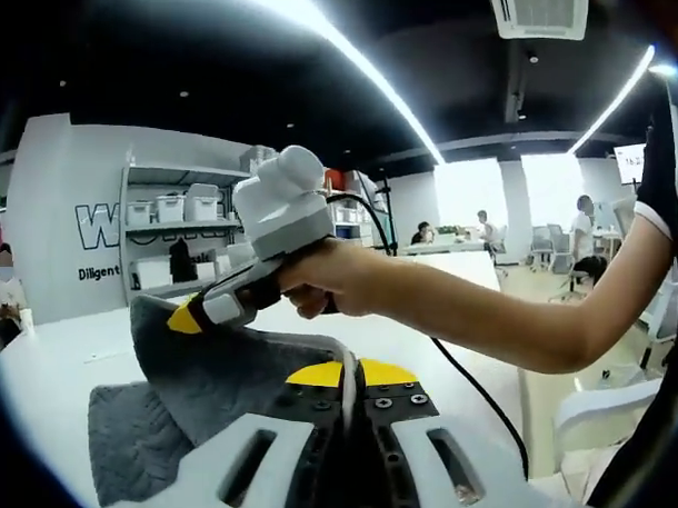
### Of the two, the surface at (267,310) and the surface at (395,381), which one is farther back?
Probably the surface at (267,310).

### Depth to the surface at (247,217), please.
0.16 m, roughly.

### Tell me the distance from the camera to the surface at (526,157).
Estimated at 3.87 m.

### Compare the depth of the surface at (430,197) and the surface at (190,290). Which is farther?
I'd go with the surface at (430,197).

